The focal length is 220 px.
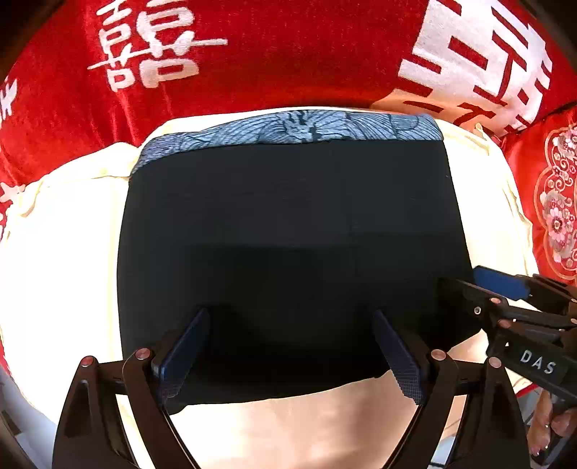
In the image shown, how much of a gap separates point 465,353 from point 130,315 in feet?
1.01

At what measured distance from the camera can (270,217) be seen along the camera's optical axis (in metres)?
0.12

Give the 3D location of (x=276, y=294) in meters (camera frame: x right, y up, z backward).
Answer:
(-0.007, -0.025, -0.113)

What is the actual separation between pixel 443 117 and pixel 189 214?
34.6 cm

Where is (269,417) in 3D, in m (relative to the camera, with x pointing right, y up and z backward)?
(-0.018, -0.150, -0.151)

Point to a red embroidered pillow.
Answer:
[548,202]

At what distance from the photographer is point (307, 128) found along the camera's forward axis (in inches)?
5.18

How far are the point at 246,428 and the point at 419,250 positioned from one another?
7.95 inches

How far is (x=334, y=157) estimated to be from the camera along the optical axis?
0.424ft

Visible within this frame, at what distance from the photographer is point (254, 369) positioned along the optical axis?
0.10m

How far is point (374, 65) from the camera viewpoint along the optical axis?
0.16 meters

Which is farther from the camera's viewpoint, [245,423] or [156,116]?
[156,116]

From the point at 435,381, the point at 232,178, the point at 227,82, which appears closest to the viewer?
the point at 435,381

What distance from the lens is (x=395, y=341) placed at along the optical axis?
0.264ft

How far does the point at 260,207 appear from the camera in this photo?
0.402 feet

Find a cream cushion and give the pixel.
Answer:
(65, 253)

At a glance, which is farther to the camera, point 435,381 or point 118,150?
point 118,150

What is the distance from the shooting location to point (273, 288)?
113 millimetres

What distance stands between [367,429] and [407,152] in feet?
0.79

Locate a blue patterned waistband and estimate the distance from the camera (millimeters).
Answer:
(296,130), 132 millimeters
